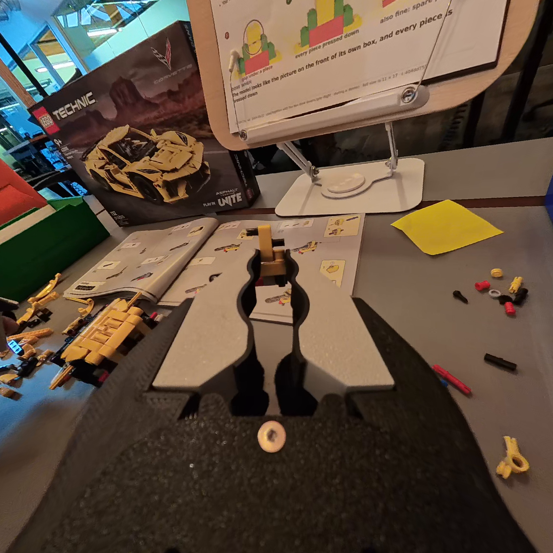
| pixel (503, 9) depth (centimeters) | 18 |
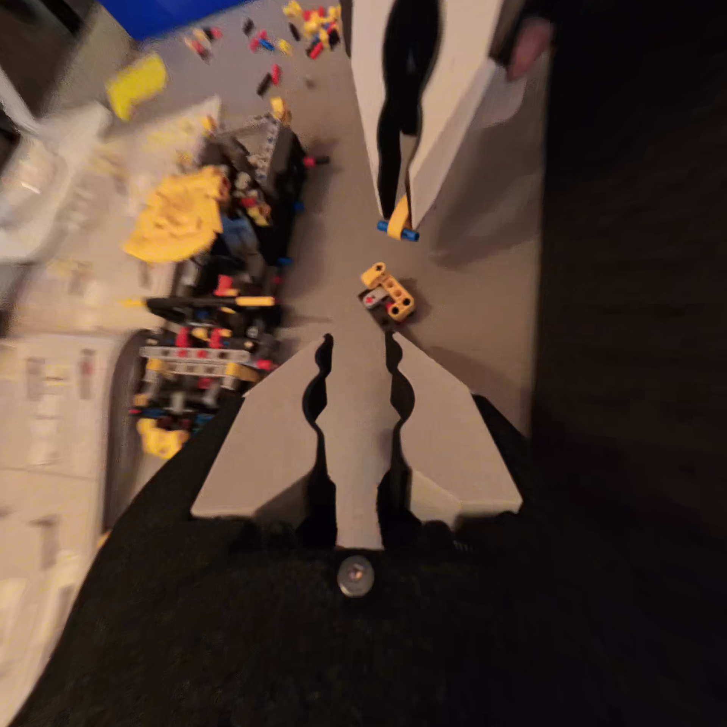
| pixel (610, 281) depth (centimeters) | 14 |
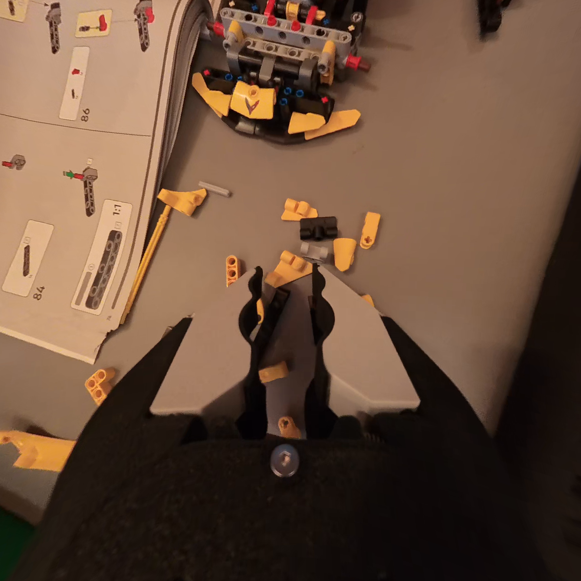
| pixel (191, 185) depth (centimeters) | 18 |
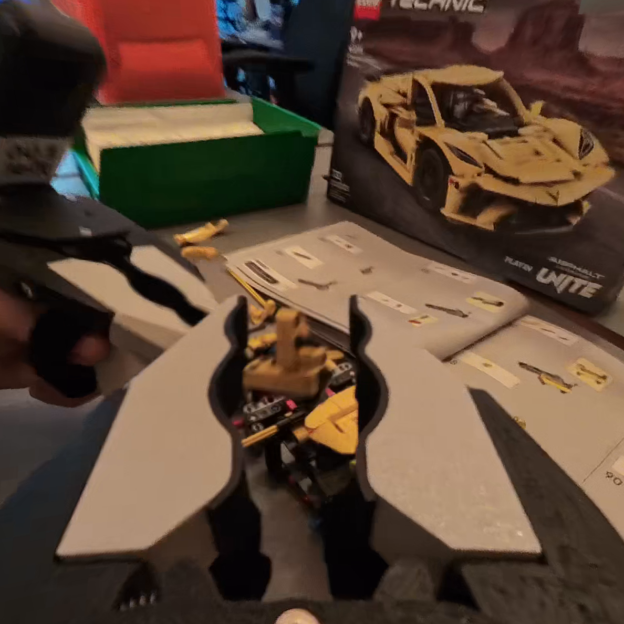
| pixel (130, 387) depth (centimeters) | 9 |
